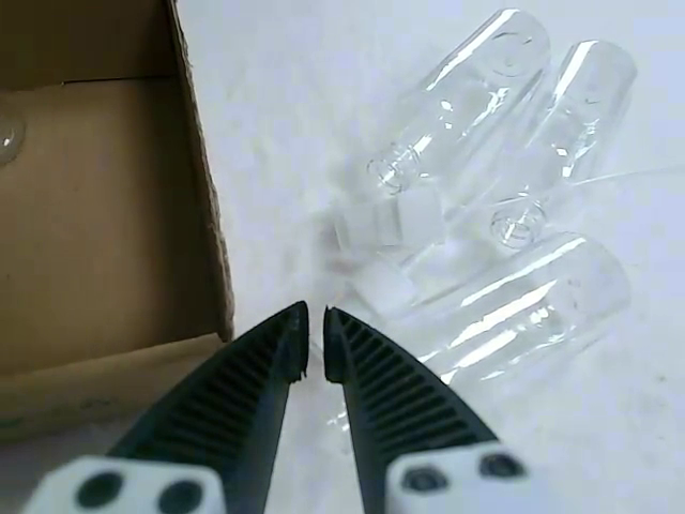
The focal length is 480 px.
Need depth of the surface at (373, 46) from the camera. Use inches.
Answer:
11.5 in
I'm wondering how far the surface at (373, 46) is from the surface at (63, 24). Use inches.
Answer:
6.5 in
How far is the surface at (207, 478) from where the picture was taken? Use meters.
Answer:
0.074 m
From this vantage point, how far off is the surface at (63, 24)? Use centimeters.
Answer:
19.5 cm
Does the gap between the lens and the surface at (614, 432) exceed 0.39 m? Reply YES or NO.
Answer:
NO
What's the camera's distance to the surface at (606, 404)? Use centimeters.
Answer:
20.0 cm
